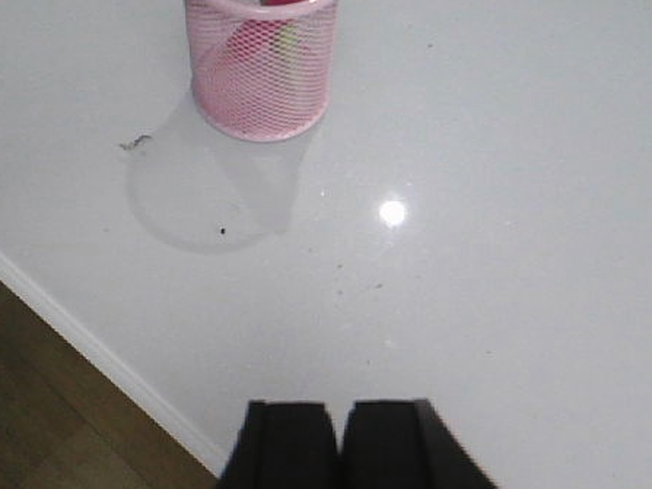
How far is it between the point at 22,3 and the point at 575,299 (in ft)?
1.220

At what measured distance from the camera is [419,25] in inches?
18.49

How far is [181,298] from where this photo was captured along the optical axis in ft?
1.195

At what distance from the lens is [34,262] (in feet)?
1.205

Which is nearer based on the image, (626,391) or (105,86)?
(626,391)

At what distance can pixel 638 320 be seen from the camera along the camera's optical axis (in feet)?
1.244

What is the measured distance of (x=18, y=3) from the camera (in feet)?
1.477

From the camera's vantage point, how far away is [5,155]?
1.302ft

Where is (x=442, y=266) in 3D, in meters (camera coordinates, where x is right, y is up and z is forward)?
(0.063, -0.012, 0.385)

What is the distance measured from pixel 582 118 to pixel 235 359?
10.17 inches

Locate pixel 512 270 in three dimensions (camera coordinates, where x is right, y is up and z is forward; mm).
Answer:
(101, -14, 387)

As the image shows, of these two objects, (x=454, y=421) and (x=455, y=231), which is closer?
(x=454, y=421)

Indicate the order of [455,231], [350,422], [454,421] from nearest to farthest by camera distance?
[350,422], [454,421], [455,231]

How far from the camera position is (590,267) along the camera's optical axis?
39.2 cm

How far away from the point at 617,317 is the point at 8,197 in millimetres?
328

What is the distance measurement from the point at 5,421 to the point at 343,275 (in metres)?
0.934

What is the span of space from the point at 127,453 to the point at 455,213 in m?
0.870

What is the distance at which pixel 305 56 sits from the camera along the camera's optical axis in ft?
1.201

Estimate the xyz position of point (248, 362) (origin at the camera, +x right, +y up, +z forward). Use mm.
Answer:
(-38, -58, 351)

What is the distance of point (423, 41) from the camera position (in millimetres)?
463

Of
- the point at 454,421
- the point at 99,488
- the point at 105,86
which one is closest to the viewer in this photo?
the point at 454,421

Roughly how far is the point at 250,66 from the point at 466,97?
0.148m

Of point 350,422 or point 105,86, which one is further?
point 105,86
